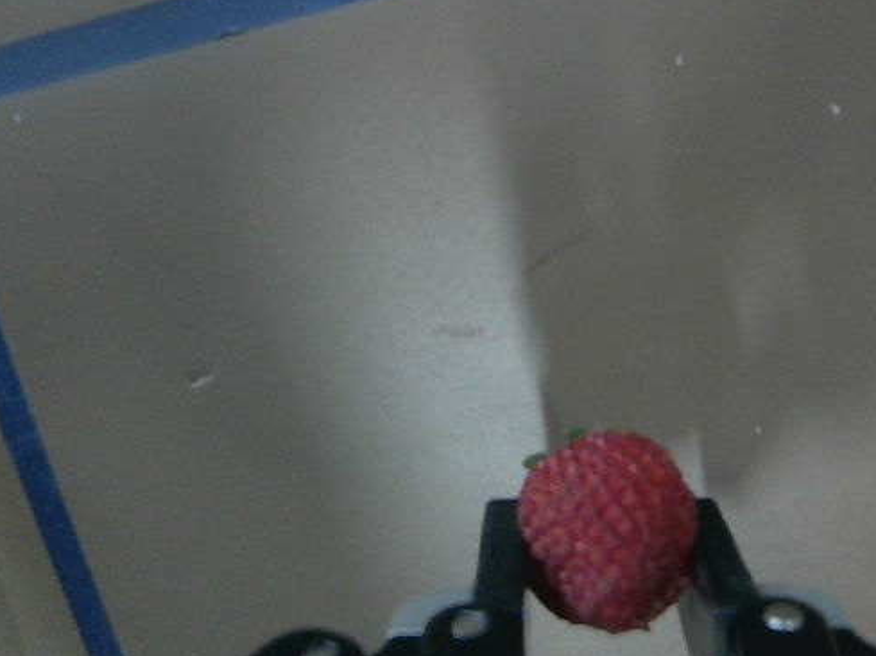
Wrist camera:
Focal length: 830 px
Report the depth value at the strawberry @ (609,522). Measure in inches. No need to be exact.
The strawberry @ (609,522) sits about 5 in away.

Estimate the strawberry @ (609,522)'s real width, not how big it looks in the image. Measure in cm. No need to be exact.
Somewhere near 3 cm.

